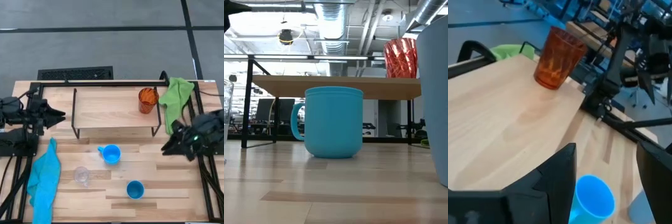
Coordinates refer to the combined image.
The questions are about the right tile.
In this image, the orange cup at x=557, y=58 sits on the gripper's left.
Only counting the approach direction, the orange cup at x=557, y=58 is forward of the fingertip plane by 0.335 meters.
